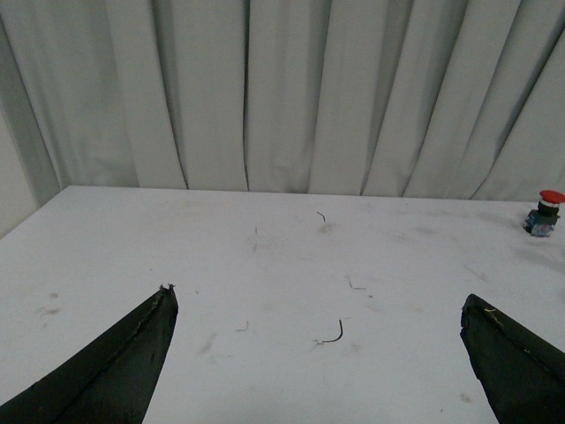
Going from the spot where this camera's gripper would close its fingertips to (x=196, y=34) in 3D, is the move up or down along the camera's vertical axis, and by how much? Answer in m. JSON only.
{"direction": "up", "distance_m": 0.296}

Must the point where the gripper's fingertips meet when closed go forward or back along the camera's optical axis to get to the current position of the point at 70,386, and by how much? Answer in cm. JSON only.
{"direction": "back", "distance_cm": 3.9}

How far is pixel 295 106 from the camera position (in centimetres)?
59.7

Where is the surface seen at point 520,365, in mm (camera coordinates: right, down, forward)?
(53, 33, 78)

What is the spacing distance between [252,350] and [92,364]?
13.42 inches

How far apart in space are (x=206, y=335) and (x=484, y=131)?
0.569 metres

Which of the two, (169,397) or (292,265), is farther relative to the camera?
(292,265)

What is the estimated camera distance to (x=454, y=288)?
48.9cm

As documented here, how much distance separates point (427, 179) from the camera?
68.2cm

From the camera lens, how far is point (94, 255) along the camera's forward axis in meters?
0.520

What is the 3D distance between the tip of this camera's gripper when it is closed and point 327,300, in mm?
370

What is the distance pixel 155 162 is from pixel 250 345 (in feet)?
1.365

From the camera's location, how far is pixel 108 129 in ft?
2.073

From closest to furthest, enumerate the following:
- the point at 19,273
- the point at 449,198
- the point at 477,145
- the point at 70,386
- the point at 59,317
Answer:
the point at 70,386, the point at 59,317, the point at 19,273, the point at 477,145, the point at 449,198

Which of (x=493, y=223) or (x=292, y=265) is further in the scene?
(x=493, y=223)

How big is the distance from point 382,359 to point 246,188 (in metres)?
0.425

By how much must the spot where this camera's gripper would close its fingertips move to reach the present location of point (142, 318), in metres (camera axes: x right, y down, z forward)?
(-0.042, 0.002, -0.019)

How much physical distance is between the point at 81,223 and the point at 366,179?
20.61 inches

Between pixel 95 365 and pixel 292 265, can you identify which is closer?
pixel 95 365

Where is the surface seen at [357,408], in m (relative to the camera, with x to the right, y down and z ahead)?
(0.071, 0.184, 0.336)

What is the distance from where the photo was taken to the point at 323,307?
0.447m

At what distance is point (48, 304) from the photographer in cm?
43.4

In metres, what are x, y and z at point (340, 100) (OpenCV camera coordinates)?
(0.095, -0.193, 0.582)

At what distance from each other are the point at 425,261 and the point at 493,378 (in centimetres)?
48.2

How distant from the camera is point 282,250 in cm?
54.9

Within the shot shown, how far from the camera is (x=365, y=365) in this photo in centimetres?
37.7

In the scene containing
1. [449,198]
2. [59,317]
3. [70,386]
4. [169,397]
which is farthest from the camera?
[449,198]
